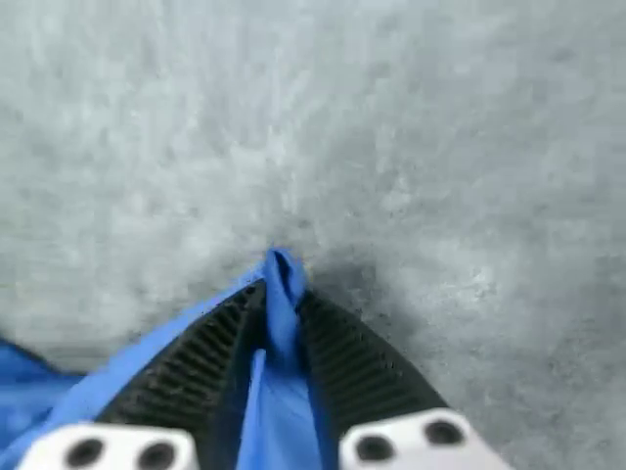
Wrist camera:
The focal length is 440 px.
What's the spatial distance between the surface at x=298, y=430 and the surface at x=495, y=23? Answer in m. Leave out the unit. 0.135
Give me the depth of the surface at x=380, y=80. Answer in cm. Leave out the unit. 12.7
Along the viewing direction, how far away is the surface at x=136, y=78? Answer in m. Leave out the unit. 0.132
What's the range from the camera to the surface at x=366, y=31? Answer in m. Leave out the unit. 0.123
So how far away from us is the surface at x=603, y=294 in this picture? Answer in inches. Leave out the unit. 5.6
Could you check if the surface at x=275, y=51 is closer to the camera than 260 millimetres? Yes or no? Yes.
